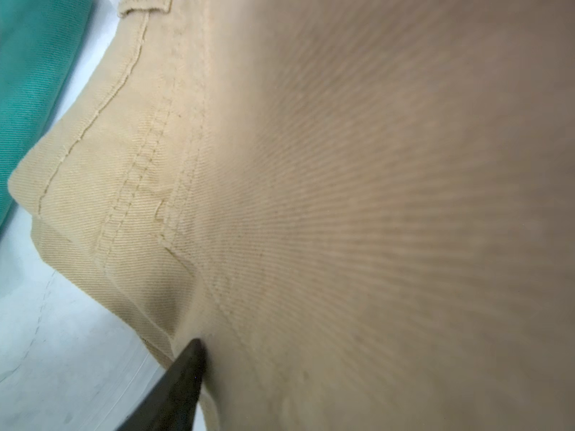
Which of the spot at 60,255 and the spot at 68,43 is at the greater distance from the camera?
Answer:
The spot at 68,43
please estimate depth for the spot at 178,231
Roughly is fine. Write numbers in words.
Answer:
Ten centimetres
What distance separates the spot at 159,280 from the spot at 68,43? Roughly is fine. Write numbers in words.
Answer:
Nineteen centimetres
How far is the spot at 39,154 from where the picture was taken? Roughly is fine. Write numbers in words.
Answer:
Eleven centimetres
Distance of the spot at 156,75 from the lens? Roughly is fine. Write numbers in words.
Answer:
Eleven centimetres
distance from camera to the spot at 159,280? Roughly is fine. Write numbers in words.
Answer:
Ten centimetres
